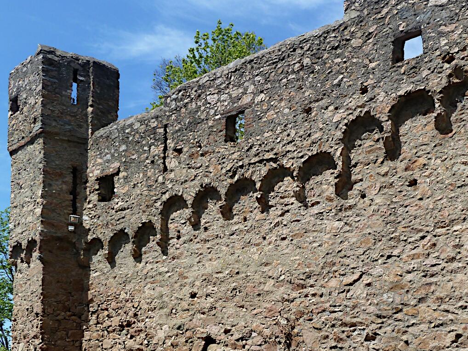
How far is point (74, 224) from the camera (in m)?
11.930
